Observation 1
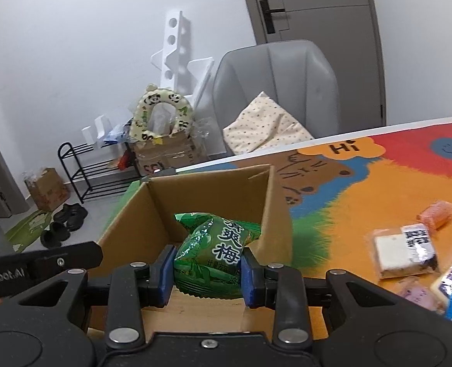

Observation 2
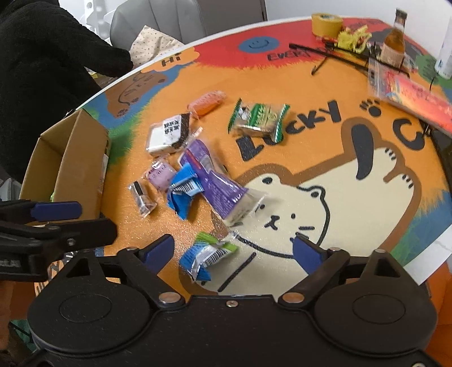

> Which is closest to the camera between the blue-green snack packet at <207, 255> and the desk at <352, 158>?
The blue-green snack packet
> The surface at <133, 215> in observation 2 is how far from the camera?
27.6 cm
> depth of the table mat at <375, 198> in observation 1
36.4 cm
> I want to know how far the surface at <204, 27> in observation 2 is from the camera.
75.5 cm
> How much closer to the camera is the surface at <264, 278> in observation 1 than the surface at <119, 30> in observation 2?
60.5 cm
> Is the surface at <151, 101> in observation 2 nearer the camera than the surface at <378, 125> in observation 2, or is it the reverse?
The surface at <378, 125> in observation 2
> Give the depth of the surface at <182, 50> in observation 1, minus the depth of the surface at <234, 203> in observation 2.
150.0 cm
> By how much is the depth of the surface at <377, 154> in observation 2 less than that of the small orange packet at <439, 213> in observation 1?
3.7 cm
